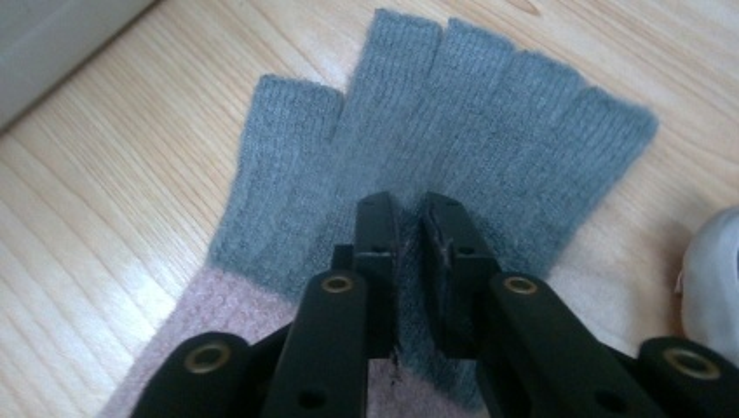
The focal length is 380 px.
How far away from the viewer does the grey fingerless glove at (436, 148) sit?
=> About 4 inches.
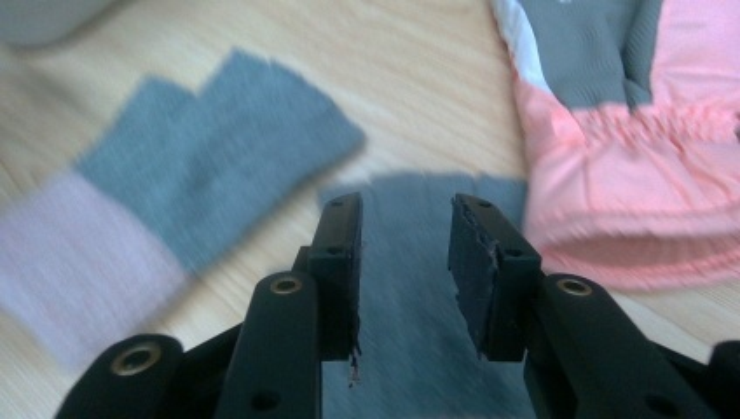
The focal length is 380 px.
How far away from the viewer does the point at (266, 164) sit?
=> About 7 inches.
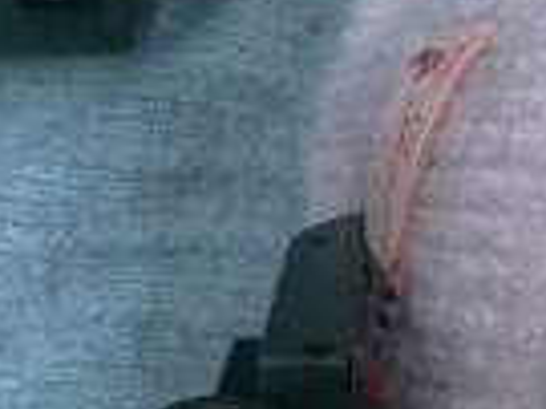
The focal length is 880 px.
How far away from the viewer does the point at (200, 346) sit?
=> About 5 inches.
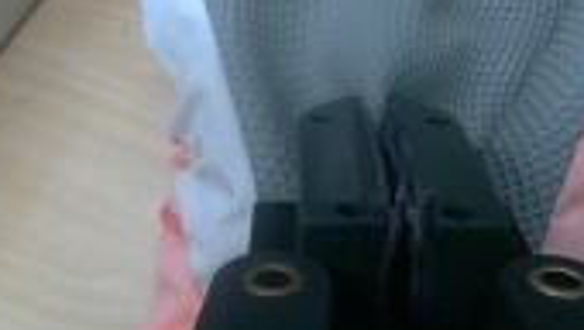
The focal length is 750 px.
How far away from the viewer does the point at (472, 235) sit?
=> About 3 inches.
